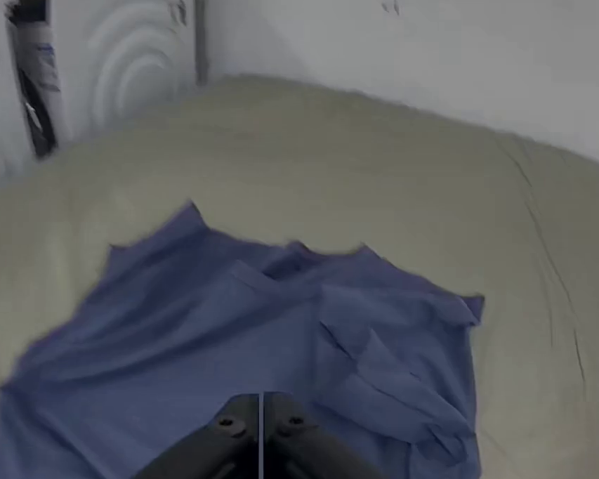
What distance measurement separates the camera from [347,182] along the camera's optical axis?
57.4 centimetres

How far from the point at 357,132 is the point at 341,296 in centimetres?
43.1

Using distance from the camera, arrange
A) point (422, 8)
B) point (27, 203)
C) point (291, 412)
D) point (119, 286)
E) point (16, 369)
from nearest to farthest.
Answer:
1. point (291, 412)
2. point (16, 369)
3. point (119, 286)
4. point (27, 203)
5. point (422, 8)

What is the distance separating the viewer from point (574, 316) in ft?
1.294

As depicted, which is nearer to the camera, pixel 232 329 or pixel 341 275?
pixel 232 329

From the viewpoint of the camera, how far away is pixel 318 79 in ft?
3.257

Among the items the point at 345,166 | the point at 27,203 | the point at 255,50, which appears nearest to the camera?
the point at 27,203

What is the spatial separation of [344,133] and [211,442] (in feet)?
2.234

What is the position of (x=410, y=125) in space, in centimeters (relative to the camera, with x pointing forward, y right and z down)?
(78.1, 23.1, -23.2)

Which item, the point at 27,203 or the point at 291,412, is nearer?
the point at 291,412

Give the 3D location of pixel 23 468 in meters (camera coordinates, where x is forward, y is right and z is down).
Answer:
(0.216, -0.198, 0.174)

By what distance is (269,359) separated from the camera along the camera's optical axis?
32.3cm

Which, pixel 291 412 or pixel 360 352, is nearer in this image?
pixel 291 412

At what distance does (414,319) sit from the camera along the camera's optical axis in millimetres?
364

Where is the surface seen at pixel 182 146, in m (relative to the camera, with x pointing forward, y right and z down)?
(0.623, -0.190, -0.153)

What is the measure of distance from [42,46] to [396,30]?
0.910 meters

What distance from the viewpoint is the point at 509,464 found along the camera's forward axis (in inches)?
10.53

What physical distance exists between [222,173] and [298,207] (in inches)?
5.25

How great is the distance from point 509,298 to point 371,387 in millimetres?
218

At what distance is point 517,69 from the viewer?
0.949 metres

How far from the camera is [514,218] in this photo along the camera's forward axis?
54.1 cm

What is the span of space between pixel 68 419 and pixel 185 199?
1.053ft

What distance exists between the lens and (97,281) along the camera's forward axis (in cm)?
37.1
